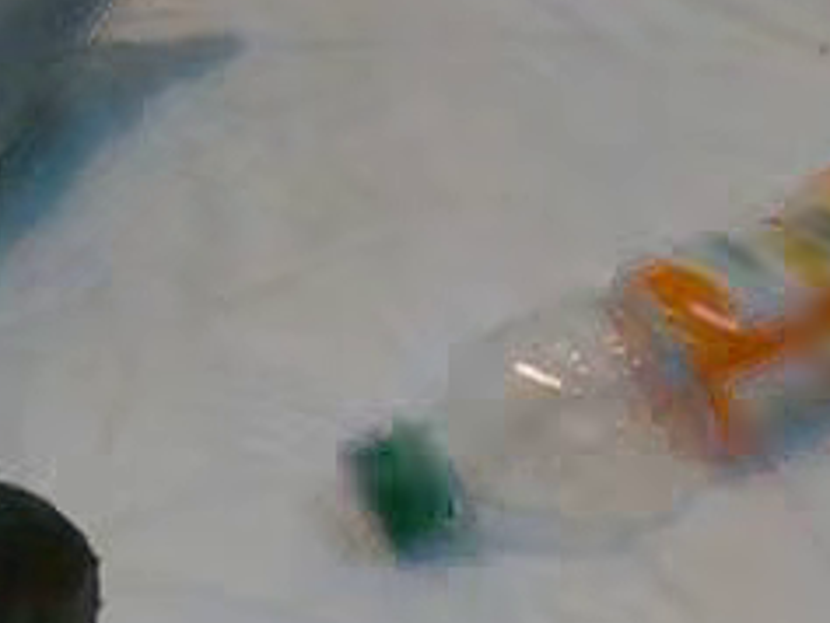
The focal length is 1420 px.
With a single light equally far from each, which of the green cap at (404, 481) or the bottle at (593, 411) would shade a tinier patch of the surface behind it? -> The green cap
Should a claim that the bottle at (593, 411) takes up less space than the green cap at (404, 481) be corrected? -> Yes
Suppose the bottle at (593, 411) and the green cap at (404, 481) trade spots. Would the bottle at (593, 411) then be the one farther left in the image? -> Yes
